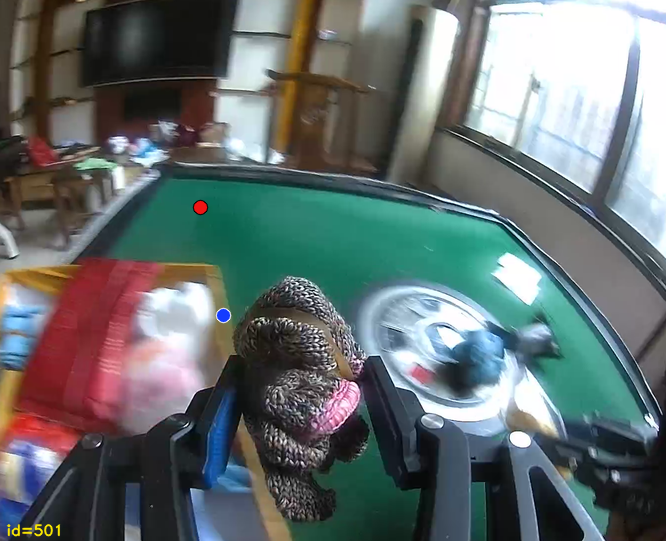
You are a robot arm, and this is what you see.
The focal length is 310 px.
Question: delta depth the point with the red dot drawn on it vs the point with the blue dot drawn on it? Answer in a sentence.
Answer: Behind the point with the blue dot drawn on it, at a greater camera distance, sits the point with the red dot drawn on it, by 21.6 cm.

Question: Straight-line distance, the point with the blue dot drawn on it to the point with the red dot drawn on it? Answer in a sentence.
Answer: Going straight from the point with the blue dot drawn on it to the point with the red dot drawn on it covers 28.2 cm.

